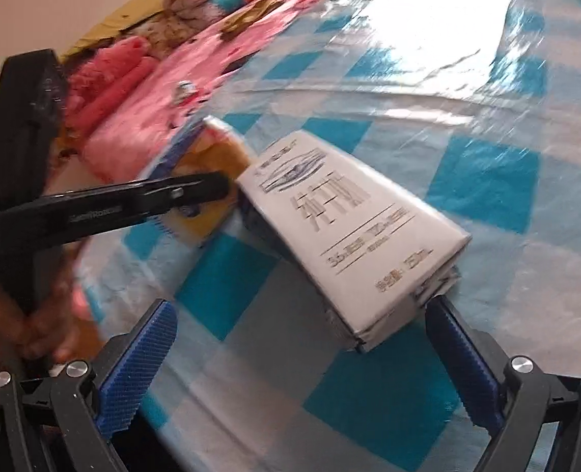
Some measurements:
Prompt: How much distance lies between point (x=88, y=288) and the spot at (x=353, y=233), point to point in m?
Response: About 0.271 m apart.

Prompt: Find the distance between the spot at (x=353, y=233) and the camera. Use m.
Response: The depth is 0.122 m.

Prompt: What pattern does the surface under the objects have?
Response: It has a pattern of blue and whitish checks.

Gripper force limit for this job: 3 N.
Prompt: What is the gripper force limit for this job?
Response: 3 N

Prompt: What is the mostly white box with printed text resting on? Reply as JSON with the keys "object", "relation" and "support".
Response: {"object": "white box with printed text", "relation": "on", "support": "blue and white checked surface"}

Prompt: How far are point (x=516, y=200) and point (x=383, y=10) from each other in m?
Response: Close to 0.332 m.

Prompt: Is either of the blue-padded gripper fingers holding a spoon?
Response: No, there is no spoon in the gripper fingers.

